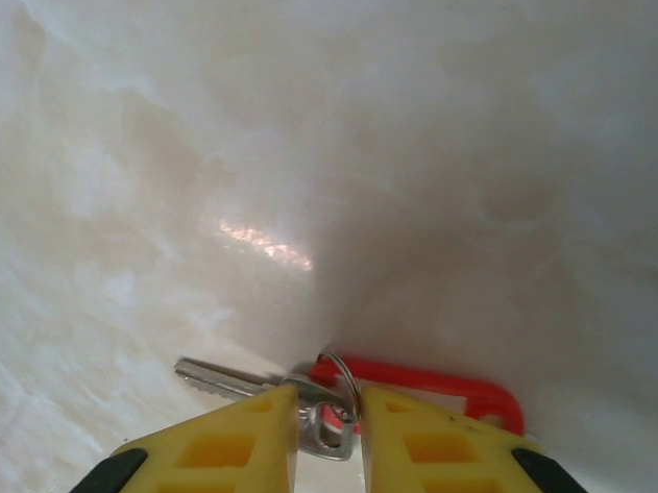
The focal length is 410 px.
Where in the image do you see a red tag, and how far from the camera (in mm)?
(432, 380), 89 mm

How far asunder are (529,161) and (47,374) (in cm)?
16.0

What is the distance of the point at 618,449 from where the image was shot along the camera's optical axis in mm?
82

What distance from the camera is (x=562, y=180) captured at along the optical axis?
0.229 ft

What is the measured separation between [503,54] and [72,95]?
9.5cm

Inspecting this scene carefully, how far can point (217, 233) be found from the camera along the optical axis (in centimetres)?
9.7

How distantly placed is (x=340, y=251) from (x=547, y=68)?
0.050m

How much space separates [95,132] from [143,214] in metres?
0.022

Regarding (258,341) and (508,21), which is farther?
(258,341)

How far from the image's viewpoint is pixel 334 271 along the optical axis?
90 mm

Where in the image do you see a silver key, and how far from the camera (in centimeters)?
(218, 376), 11.2 centimeters

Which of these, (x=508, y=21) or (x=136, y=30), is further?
(x=136, y=30)

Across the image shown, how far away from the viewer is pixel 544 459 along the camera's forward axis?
61mm

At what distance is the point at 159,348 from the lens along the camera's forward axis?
11.6cm

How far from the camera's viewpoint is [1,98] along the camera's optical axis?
10.5 centimetres

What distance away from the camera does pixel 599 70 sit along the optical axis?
63mm

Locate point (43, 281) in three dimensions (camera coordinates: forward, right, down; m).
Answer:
(0.124, -0.087, 0.011)

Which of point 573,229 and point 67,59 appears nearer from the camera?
point 573,229

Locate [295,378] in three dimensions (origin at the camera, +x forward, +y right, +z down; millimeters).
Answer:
(101, -8, 33)
